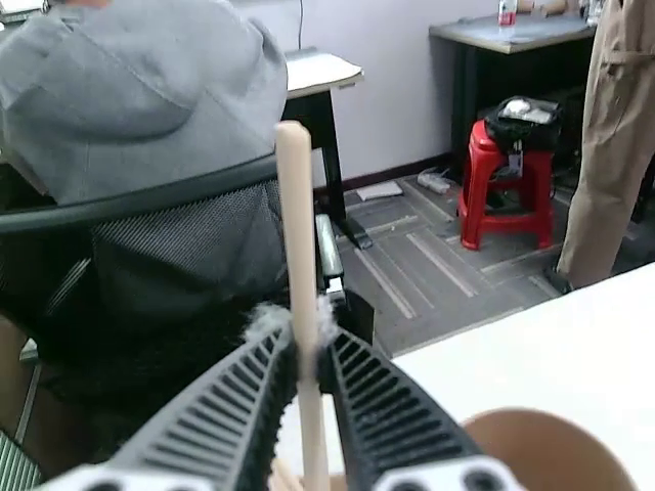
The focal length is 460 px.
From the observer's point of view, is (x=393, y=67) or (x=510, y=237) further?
(x=393, y=67)

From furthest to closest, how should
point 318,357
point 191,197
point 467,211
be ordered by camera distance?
point 467,211
point 191,197
point 318,357

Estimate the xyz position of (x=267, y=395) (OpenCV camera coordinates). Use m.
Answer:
(-0.013, 0.032, 0.101)

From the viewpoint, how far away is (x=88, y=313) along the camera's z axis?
712mm

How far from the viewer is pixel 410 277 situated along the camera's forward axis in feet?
5.43

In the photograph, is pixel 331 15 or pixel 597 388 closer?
pixel 597 388

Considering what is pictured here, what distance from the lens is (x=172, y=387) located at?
0.74m

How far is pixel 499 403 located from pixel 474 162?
1.27 m

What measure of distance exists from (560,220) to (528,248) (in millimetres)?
232

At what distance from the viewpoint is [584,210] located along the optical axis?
4.270ft

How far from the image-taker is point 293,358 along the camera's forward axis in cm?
12.1

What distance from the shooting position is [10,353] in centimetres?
107.0

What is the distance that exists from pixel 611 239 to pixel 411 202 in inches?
36.23

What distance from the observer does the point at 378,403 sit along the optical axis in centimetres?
9.6

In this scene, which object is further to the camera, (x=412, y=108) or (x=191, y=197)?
(x=412, y=108)

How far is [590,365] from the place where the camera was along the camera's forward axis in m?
0.45

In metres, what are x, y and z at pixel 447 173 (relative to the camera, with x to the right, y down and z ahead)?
(0.587, -0.358, 2.274)

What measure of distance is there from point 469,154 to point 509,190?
26.6cm

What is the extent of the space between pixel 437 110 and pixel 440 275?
94.0 cm

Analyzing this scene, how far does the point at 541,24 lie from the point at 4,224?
188.0 cm

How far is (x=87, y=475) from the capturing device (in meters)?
0.07

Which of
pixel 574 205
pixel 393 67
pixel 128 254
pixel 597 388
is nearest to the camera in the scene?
pixel 597 388

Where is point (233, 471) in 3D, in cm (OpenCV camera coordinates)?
(-1.6, 3.9, 8.0)
